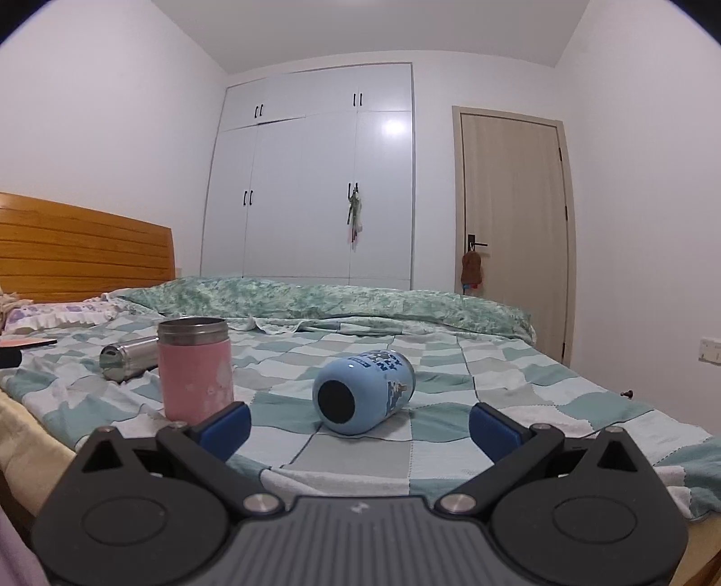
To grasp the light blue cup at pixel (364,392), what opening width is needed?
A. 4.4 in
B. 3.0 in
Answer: B
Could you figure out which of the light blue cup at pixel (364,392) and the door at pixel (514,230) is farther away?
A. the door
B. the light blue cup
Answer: A
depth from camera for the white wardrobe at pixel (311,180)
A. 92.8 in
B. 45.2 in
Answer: A
